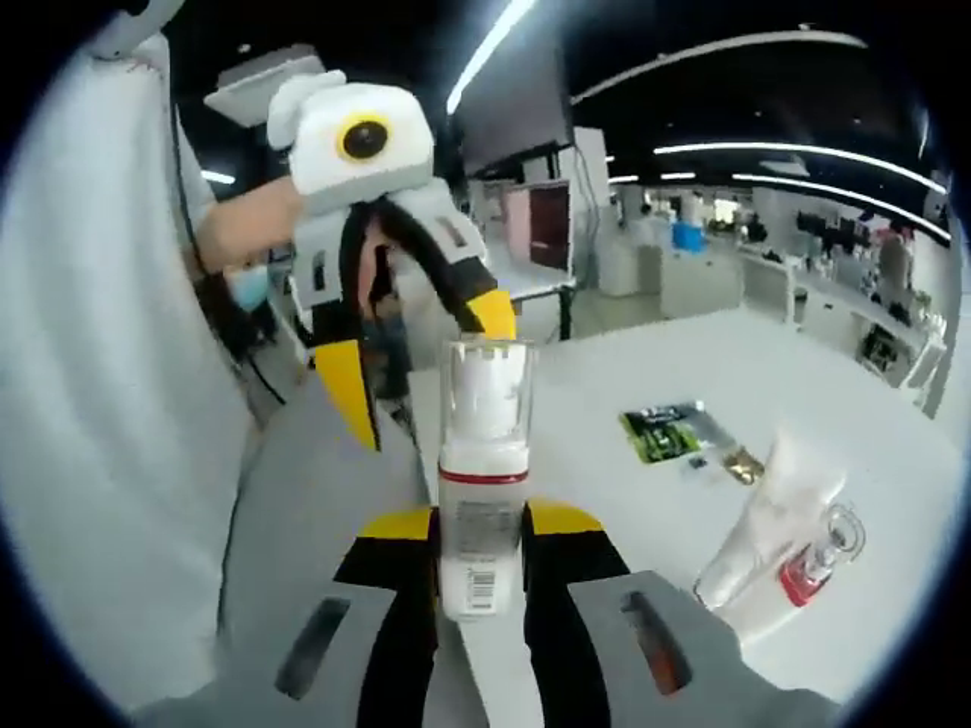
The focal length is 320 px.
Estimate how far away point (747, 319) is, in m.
0.79
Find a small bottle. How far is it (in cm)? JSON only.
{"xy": [487, 375], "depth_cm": 8.5}
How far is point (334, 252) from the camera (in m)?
0.14
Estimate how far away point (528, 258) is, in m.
0.86
